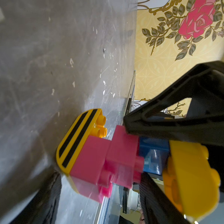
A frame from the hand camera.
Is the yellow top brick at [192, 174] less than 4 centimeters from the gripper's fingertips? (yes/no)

no

